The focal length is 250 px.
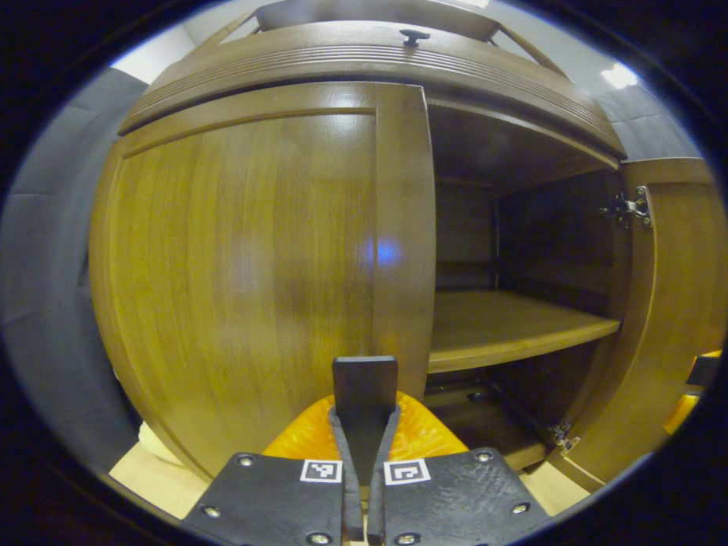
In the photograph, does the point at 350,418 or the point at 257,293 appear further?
the point at 257,293

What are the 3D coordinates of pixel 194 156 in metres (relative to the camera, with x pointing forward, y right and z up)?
(0.139, -0.130, 0.103)

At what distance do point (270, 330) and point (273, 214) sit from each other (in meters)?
0.088

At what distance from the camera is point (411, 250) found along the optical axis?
5.88 inches

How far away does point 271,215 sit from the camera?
15.0cm

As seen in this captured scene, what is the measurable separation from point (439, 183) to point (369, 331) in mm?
477

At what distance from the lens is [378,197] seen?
5.86 inches

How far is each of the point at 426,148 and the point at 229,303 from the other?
0.179 metres

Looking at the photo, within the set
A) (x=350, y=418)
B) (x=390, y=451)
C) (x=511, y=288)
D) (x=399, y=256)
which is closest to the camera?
(x=390, y=451)

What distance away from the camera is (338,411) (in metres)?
0.110

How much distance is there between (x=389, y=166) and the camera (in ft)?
0.480

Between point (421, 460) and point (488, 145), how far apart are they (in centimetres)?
32.0

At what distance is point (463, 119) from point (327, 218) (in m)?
0.172

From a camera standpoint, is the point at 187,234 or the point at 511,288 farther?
the point at 511,288

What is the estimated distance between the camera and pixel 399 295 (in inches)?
5.92

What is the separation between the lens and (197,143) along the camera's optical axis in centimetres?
13.7

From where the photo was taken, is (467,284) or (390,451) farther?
(467,284)

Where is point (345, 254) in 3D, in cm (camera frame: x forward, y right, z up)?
(15.5, -1.1, 1.3)

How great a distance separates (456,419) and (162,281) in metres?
0.541

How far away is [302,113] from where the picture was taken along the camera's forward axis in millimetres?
143

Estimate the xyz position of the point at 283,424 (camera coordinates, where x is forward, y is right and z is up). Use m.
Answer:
(0.163, -0.067, -0.142)

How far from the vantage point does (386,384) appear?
113 millimetres

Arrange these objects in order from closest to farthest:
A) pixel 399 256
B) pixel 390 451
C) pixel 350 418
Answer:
pixel 390 451 < pixel 350 418 < pixel 399 256
